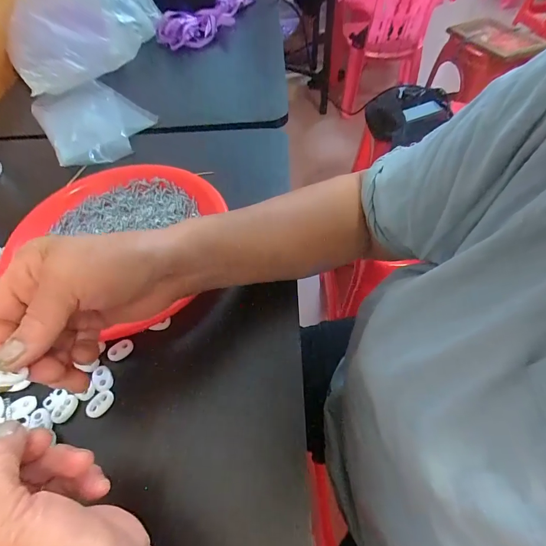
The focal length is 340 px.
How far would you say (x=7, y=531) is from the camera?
13.4 centimetres

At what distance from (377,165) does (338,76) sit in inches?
85.25

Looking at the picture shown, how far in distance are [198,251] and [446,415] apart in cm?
19.6

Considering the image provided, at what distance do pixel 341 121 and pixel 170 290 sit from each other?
162.8 centimetres

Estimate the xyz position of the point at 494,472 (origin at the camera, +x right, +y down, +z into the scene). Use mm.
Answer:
(120, 108, 182)

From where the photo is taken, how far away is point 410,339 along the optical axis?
246 millimetres

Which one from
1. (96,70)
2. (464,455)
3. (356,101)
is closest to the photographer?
(464,455)

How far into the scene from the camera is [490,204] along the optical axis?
215 mm

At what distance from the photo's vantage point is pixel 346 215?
32.4 centimetres

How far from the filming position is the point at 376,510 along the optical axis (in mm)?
281

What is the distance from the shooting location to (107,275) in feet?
0.682

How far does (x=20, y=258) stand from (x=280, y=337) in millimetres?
323

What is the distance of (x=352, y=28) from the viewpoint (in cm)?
161.4

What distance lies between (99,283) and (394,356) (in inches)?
8.42

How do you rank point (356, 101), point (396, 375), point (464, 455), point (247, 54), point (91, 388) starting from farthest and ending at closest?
point (356, 101) → point (247, 54) → point (91, 388) → point (396, 375) → point (464, 455)

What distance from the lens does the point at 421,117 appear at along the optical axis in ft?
2.936

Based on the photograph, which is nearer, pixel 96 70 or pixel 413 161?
pixel 413 161

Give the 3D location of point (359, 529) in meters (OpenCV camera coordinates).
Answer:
(0.084, 0.250, 0.327)

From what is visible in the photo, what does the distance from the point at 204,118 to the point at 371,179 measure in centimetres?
72.4

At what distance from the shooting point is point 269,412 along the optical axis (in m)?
0.415

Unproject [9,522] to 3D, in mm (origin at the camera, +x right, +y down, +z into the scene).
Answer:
(-107, 101, 136)

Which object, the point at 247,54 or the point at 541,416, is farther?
the point at 247,54
